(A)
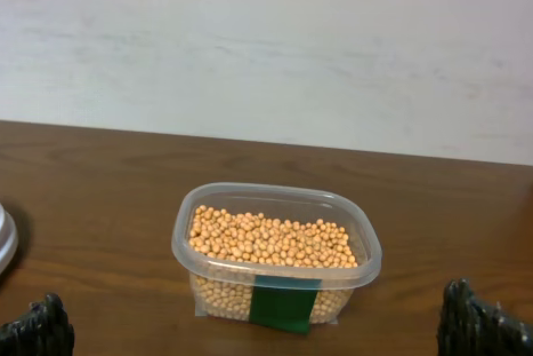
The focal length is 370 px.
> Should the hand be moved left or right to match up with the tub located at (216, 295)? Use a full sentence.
With respect to the fingers, the tub located at (216, 295) is located on the left.
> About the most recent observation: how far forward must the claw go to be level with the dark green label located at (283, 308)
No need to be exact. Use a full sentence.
Moving straight along its axis, the tool tip reaches the level of the dark green label located at (283, 308) after 15 centimetres.
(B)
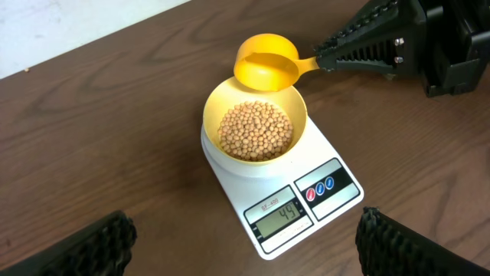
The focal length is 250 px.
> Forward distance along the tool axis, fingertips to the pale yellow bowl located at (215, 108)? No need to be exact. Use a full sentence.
The approach-axis offset between the TCP and the pale yellow bowl located at (215, 108) is 22 centimetres.
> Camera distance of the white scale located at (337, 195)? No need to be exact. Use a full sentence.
From the viewpoint of this photo, the white scale located at (337, 195) is 31 centimetres away.
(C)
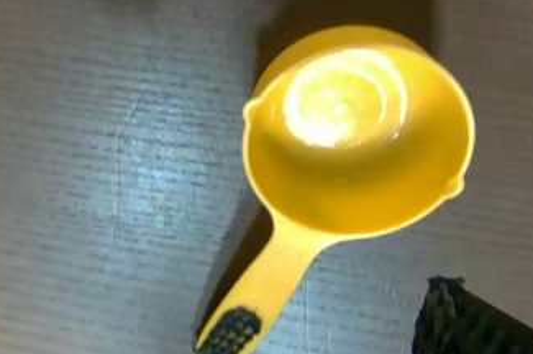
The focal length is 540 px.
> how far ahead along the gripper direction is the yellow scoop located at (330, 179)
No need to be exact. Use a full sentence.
Moving straight along its axis, the tool tip reaches the level of the yellow scoop located at (330, 179) after 8 centimetres.
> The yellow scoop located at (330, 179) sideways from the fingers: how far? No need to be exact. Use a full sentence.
Taken left-right from the claw, the yellow scoop located at (330, 179) is located 5 centimetres to the right.
